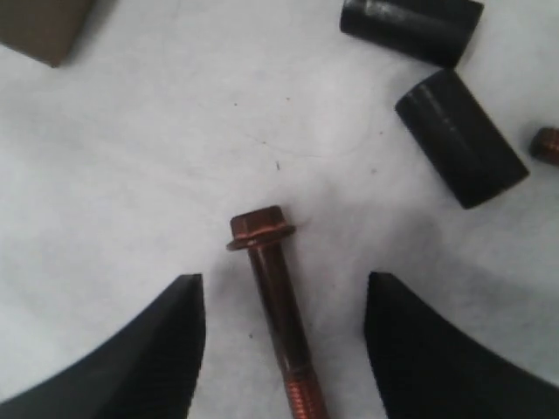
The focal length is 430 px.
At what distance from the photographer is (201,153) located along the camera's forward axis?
12.7 cm

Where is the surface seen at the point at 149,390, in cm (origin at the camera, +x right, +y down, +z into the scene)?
(-2.3, 3.5, 7.5)

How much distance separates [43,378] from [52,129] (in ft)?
0.26

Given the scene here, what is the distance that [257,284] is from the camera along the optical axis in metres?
0.12

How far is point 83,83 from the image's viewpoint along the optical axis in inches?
5.38

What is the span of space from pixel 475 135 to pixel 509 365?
0.05 meters

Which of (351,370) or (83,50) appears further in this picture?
(83,50)

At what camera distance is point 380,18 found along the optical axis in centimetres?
10.2

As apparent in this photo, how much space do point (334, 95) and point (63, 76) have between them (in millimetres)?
86

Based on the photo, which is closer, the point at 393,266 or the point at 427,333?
the point at 427,333

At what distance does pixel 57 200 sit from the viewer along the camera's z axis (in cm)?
13.7

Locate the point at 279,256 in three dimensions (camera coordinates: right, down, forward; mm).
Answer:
(0, 18, 116)

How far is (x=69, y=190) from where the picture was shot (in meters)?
0.14

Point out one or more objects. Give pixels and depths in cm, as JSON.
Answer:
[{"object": "white cloth", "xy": [132, 175], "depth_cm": 13.1}, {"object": "bolt", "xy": [278, 314], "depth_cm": 11.2}]

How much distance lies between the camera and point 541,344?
0.10m

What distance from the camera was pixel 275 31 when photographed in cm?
12.3

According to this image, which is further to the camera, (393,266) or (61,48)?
(61,48)

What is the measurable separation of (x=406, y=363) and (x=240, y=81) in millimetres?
85
